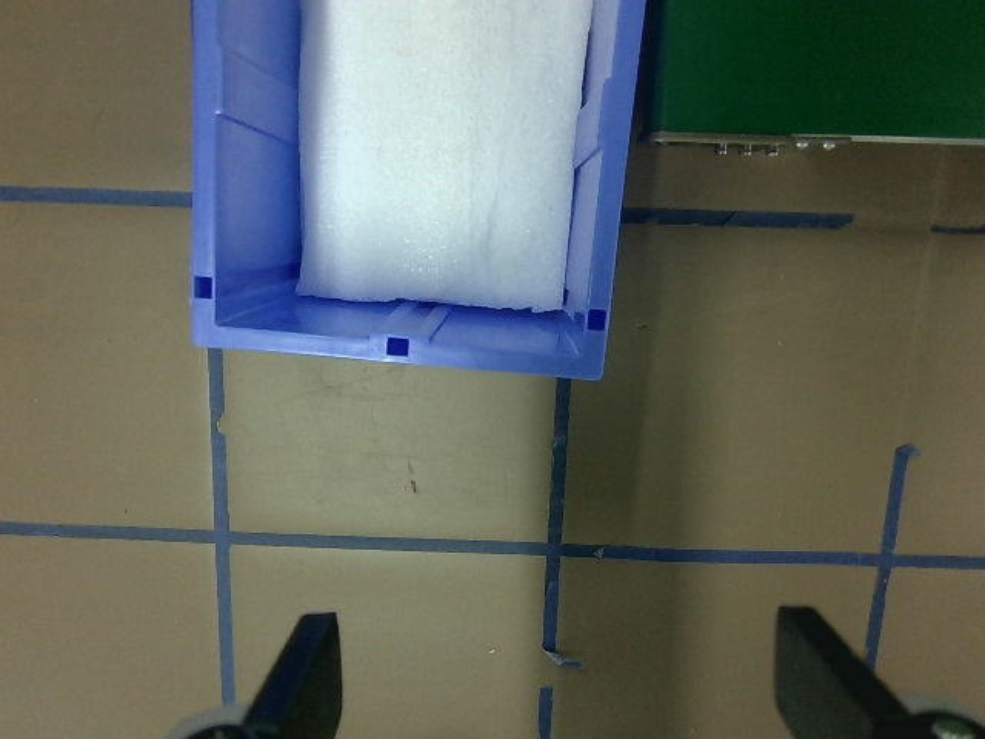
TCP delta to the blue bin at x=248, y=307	Left: 15 cm, up: 7 cm, forward: 23 cm
